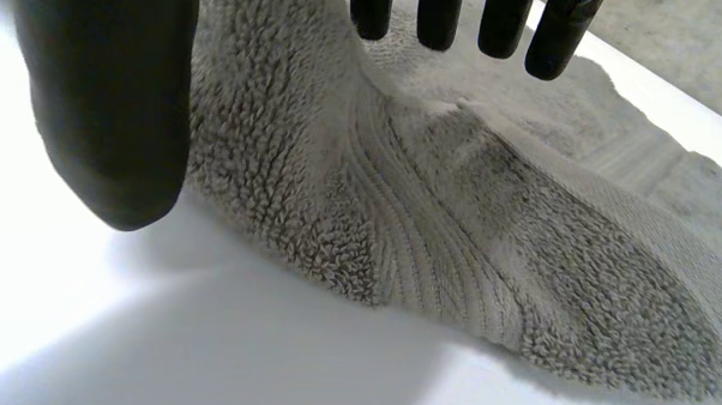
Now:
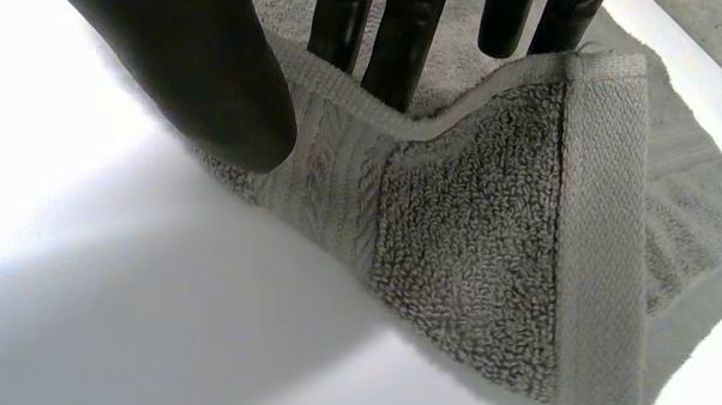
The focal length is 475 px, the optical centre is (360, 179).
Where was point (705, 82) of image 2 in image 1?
[635, 81]
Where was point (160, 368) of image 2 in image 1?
out of view
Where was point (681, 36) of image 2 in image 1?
[599, 43]
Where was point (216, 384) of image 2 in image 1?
out of view
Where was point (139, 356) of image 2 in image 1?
out of view
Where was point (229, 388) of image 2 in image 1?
out of view
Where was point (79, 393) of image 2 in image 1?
out of view
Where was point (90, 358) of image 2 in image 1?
out of view
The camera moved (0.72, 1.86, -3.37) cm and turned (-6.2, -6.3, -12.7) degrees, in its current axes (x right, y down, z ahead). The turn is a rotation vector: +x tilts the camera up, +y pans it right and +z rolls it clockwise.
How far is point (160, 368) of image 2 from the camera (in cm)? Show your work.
In image 1: out of view, so can't triangulate
Depth by eye ≈ 14.6 cm
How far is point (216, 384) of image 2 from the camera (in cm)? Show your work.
In image 1: out of view, so can't triangulate
Depth by eye ≈ 15.0 cm
